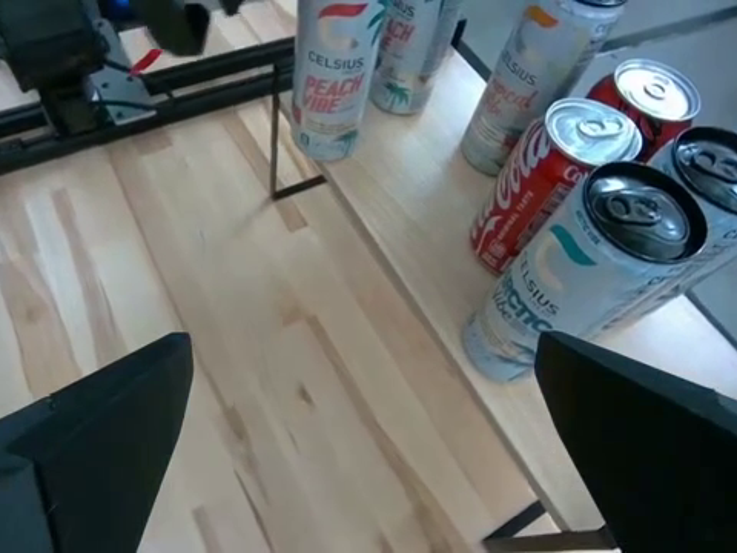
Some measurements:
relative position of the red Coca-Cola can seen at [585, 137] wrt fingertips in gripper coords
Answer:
Right by 13.2 centimetres, up by 3.0 centimetres, forward by 19.0 centimetres
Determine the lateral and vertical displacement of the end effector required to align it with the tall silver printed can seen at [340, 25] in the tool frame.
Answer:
Left by 0.4 centimetres, up by 9.2 centimetres
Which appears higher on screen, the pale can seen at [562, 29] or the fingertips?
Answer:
The pale can seen at [562, 29]
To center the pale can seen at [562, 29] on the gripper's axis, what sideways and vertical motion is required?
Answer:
Right by 13.2 centimetres, up by 8.9 centimetres
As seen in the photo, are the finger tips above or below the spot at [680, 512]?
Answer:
Above
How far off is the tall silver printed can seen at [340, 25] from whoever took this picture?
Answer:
31.3 centimetres
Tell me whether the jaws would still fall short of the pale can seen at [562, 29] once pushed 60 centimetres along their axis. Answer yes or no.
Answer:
No
